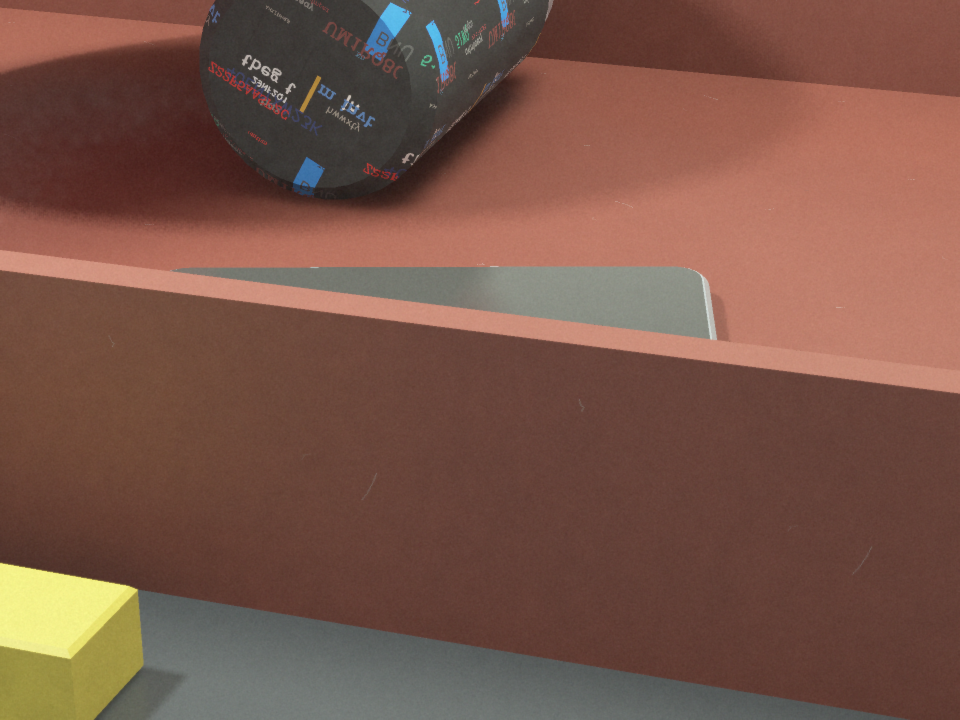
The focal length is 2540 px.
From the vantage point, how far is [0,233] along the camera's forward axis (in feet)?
2.522

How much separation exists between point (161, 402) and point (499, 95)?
35.1 centimetres

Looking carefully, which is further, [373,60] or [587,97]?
[587,97]

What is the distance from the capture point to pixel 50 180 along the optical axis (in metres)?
0.810

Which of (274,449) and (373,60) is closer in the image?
(274,449)

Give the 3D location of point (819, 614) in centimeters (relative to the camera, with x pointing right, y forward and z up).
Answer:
(6.9, 52.0, -5.2)

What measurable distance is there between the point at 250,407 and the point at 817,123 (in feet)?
1.166

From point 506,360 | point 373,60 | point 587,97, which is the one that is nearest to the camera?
point 506,360

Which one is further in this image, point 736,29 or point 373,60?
point 736,29

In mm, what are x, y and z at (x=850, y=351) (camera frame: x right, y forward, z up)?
(99, 682, 2)

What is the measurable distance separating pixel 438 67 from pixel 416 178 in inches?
2.12

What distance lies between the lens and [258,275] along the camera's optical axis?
0.715m

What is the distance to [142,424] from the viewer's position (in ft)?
1.828

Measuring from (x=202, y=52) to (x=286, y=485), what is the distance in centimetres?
26.5

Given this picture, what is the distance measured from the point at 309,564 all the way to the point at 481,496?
4.6 cm

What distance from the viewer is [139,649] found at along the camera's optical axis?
54.1cm

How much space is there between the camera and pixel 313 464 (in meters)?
0.547

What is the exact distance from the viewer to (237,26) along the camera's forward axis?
770mm

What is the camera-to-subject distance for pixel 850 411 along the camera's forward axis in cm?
49.9

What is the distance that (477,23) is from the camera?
0.794m

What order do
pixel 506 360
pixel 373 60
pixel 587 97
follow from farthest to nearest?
1. pixel 587 97
2. pixel 373 60
3. pixel 506 360

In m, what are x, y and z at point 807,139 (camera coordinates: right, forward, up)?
(0.108, 0.835, 0.072)

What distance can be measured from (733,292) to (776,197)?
0.077m
